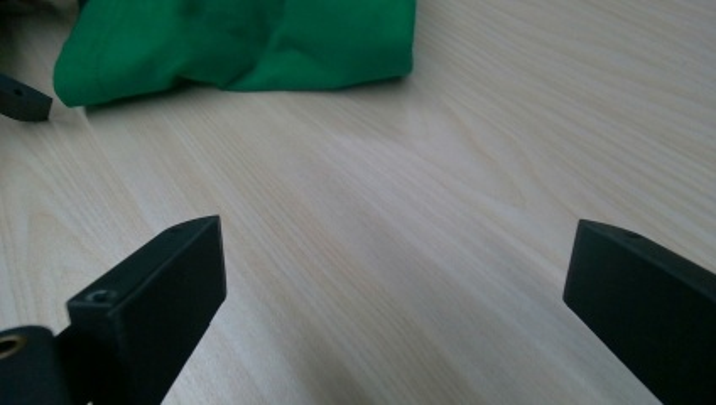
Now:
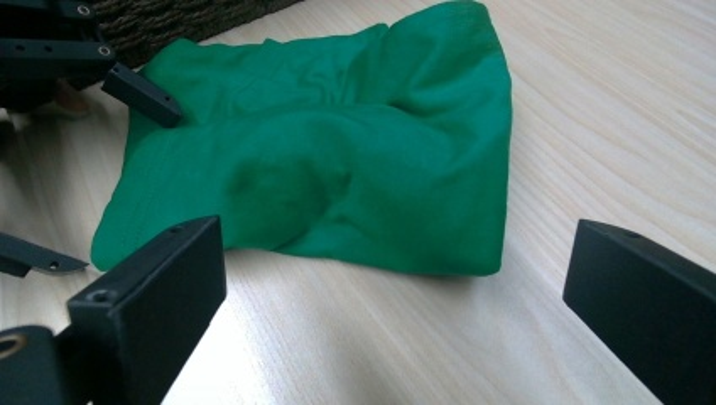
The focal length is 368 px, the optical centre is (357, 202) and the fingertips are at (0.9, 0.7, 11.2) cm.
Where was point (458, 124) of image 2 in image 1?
out of view
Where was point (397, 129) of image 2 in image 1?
out of view
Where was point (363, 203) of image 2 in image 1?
[298, 16]
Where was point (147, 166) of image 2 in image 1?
[102, 9]
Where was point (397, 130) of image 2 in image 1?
out of view
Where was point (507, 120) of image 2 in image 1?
out of view
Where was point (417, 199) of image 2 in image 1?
out of view
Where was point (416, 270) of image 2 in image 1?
[348, 81]
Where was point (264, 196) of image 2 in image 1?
[212, 22]
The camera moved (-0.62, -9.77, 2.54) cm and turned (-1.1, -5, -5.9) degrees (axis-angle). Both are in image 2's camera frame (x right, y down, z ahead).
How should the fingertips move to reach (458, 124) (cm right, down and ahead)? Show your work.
In image 1: out of view, so can't triangulate
Depth ≈ 16.4 cm
Right of the camera = (x - centre x) × depth / focal length = (458 - 357) × 16.4 / 368 = 4.5 cm
Down from the camera = (y - centre y) × depth / focal length = (124 - 202) × 16.4 / 368 = -3.5 cm
Offset = (right, down, depth) - fingertips = (4.5, -3.5, 16.4) - (0.9, 0.7, 11.2) = (3.6, -4.2, 5.2) cm
Between the fingers? no
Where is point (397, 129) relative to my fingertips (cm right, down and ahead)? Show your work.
In image 1: out of view, so can't triangulate
Depth ≈ 15.5 cm
Right of the camera = (x - centre x) × depth / focal length = (397 - 357) × 15.5 / 368 = 1.7 cm
Down from the camera = (y - centre y) × depth / focal length = (129 - 202) × 15.5 / 368 = -3.1 cm
Offset = (right, down, depth) - fingertips = (1.7, -3.1, 15.5) - (0.9, 0.7, 11.2) = (0.8, -3.8, 4.3) cm
Between the fingers? no
